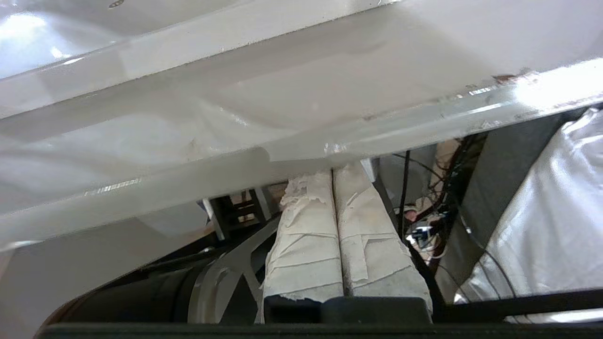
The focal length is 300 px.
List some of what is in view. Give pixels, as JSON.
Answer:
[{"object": "glossy face panel", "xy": [235, 118]}]

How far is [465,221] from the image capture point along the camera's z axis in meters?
1.014

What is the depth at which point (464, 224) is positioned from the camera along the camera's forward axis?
3.337 ft

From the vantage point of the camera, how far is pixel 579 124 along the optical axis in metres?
0.539

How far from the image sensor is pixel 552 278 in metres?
0.646
